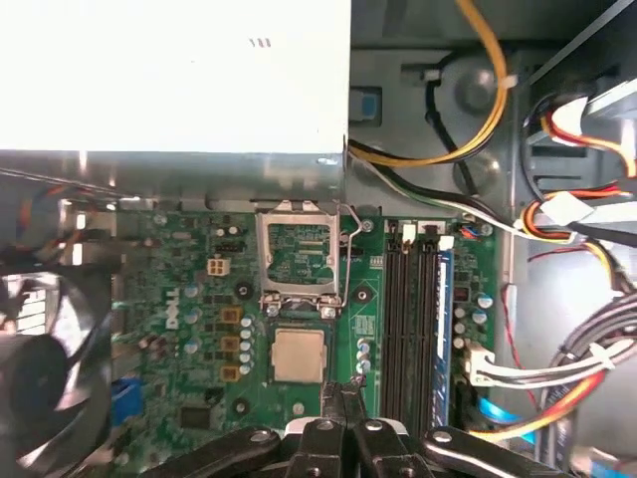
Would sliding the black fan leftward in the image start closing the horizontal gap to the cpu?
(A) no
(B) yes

(A)

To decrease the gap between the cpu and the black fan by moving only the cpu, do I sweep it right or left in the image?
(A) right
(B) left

(B)

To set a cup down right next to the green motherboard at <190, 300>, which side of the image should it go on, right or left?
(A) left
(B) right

(A)

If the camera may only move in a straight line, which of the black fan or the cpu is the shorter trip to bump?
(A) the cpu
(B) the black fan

(B)

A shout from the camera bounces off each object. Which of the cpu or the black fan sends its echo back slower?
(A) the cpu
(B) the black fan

(A)

